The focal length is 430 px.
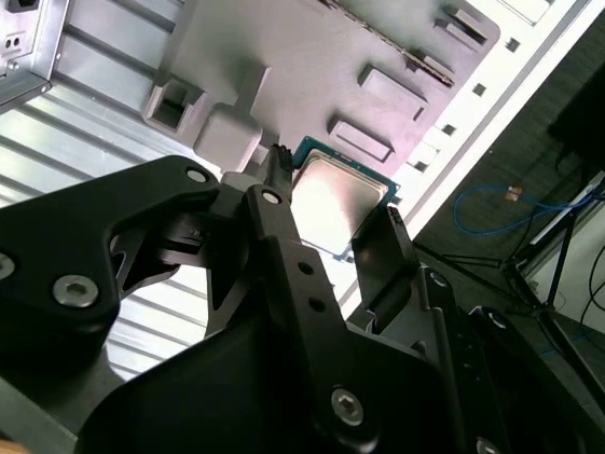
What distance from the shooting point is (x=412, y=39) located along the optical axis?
325 mm

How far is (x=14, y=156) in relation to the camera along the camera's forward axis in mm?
379

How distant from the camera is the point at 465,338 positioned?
95 mm

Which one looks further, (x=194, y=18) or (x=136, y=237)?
(x=194, y=18)

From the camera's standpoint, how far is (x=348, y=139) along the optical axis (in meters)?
0.358

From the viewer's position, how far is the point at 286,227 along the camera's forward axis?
4.00 inches

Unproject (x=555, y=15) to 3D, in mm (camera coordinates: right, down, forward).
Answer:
(194, -162, 324)

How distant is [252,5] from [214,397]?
12.35 inches

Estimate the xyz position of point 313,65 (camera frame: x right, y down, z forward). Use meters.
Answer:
(0.008, -0.127, 0.334)

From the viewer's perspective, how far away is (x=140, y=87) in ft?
1.144

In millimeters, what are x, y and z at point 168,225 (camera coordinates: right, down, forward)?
(-32, 0, 101)

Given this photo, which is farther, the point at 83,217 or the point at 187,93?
the point at 187,93

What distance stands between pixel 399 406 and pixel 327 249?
8.3cm

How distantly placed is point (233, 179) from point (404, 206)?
1.024ft

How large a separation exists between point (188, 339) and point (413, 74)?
374mm

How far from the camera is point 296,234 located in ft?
0.330

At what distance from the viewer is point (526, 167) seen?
4.254 feet

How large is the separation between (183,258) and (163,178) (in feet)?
0.069

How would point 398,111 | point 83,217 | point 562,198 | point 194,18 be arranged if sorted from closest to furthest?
1. point 83,217
2. point 194,18
3. point 398,111
4. point 562,198

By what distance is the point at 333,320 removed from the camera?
7.9 cm

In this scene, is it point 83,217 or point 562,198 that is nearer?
point 83,217

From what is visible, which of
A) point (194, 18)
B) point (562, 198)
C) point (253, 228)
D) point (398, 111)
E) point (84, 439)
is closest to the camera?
point (84, 439)

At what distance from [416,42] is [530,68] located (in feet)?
0.328
